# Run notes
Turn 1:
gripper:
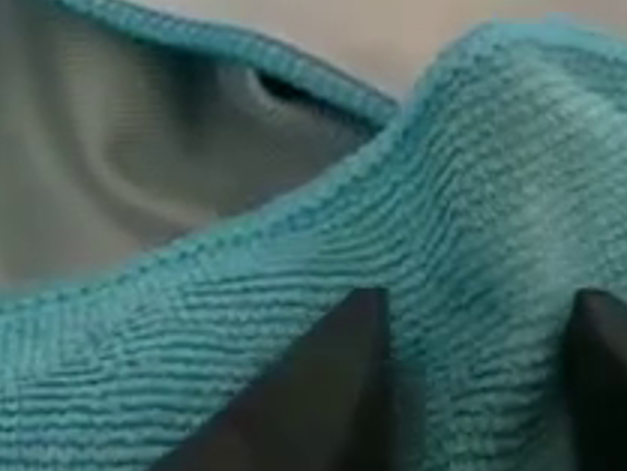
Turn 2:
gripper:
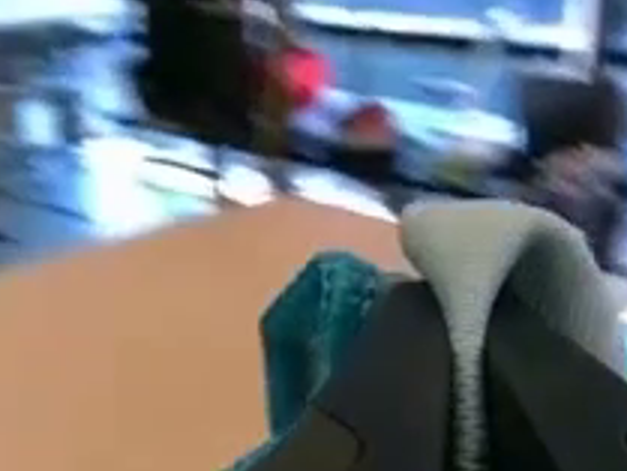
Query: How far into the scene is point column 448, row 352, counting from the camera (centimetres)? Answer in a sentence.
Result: The depth is 8.8 centimetres.
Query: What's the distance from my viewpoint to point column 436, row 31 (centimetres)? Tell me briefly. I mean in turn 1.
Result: Depth: 14.9 centimetres.
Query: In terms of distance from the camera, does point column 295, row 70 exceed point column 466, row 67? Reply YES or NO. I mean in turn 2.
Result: NO
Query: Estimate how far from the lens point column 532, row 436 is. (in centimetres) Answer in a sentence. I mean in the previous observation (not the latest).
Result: Its depth is about 9.7 centimetres.
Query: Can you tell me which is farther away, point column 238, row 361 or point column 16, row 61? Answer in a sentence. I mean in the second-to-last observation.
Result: Point column 16, row 61 sits farther back.
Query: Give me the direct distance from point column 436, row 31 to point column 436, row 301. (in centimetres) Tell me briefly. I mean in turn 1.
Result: 6.3 centimetres or so.
